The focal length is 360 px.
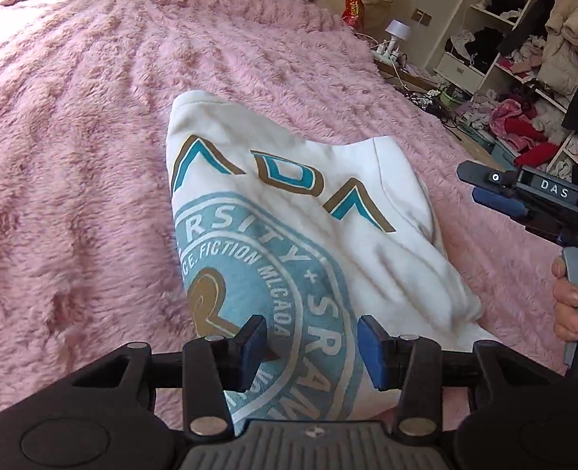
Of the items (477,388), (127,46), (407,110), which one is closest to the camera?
(477,388)

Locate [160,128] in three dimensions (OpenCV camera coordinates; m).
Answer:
(-0.146, -0.119, 0.372)

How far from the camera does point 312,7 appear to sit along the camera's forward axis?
4.335 ft

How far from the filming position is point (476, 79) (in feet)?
7.153

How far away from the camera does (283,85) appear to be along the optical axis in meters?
0.649

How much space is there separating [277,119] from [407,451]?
47.9 cm

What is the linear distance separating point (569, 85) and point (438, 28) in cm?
115.7

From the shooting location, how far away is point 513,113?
189.5cm

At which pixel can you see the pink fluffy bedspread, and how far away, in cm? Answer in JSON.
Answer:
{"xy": [50, 158], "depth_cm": 27.0}

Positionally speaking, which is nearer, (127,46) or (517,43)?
(127,46)

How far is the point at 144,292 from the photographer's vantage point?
0.216 metres

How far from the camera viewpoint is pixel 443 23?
2226mm

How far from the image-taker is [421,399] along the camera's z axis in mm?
67

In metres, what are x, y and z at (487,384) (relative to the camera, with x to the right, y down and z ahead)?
(0.045, 0.035, 0.068)

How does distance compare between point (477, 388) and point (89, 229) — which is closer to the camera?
point (477, 388)

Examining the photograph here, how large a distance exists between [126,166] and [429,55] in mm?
2809

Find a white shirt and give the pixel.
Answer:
[312,216]

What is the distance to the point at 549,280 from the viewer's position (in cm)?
42.8

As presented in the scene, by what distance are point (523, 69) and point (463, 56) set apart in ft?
1.919
